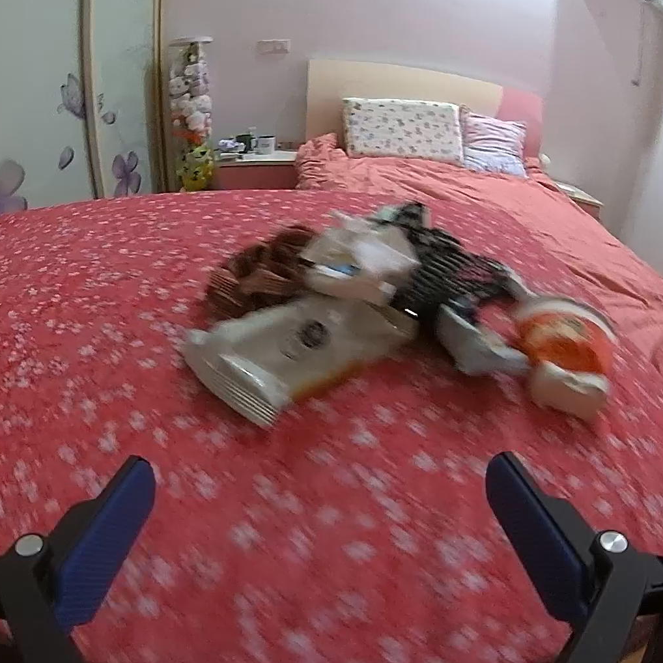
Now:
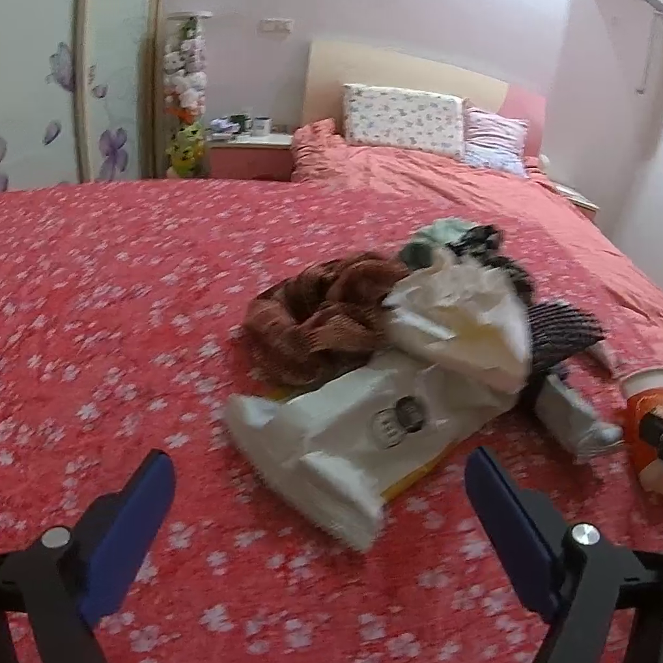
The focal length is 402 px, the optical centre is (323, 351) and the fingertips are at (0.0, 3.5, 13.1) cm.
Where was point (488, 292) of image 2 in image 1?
[370, 239]
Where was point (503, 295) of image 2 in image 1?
[384, 240]
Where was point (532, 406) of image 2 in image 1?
[434, 335]
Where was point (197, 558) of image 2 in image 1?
[146, 434]
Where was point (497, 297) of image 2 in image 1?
[376, 241]
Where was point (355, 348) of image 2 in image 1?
[278, 292]
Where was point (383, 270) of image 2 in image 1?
[300, 235]
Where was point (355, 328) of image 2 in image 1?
[277, 278]
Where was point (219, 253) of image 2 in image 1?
[198, 244]
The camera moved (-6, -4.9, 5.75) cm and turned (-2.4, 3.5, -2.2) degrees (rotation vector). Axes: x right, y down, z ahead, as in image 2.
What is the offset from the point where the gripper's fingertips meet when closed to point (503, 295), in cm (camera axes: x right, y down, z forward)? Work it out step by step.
In image 1: (384, 240)
Lens distortion: too large to triangulate
Depth by eye ≈ 15.5 cm
Right of the camera ≈ 7.6 cm
Down from the camera ≈ -2.4 cm
Offset = (right, down, depth) - fingertips = (7.6, -2.4, 15.5) - (0.0, 3.5, 13.1) = (7.6, -5.9, 2.4) cm
Is that point where the fingertips would close? no
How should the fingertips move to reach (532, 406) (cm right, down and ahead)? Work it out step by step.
In image 1: (434, 335)
Lens distortion: too large to triangulate
Depth by eye ≈ 21.0 cm
Right of the camera ≈ 12.2 cm
Down from the camera ≈ 3.2 cm
Offset = (right, down, depth) - fingertips = (12.2, 3.2, 21.0) - (0.0, 3.5, 13.1) = (12.2, -0.3, 7.9) cm
Is that point where the fingertips would close? no
